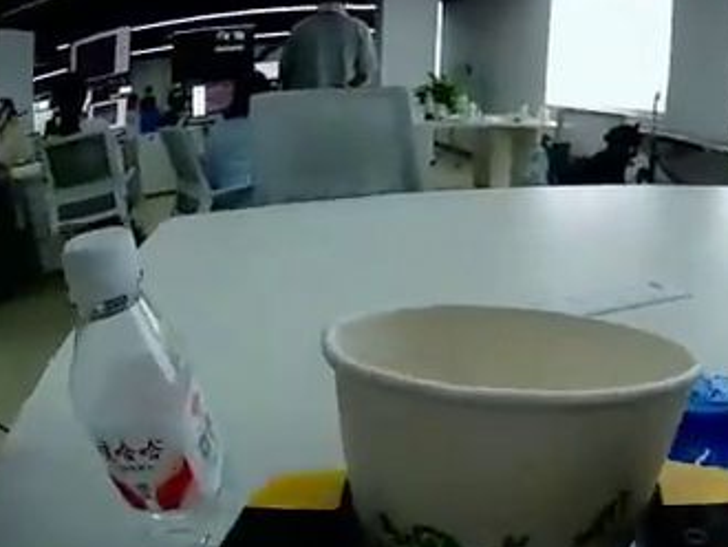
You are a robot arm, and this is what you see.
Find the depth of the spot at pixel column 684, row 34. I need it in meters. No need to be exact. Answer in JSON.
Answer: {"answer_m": 2.2}
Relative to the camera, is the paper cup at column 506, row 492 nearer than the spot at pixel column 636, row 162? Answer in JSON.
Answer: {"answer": true}
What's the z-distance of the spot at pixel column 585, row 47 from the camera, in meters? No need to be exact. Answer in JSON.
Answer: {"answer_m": 3.4}
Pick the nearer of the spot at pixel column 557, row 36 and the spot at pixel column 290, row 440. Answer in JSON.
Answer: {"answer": "spot at pixel column 290, row 440"}
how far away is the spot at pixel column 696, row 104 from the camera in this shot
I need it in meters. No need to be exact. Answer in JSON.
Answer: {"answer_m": 2.3}
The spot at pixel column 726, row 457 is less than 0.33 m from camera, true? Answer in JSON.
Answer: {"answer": true}
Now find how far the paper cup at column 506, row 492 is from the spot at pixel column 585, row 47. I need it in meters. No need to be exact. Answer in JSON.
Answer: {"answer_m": 4.3}
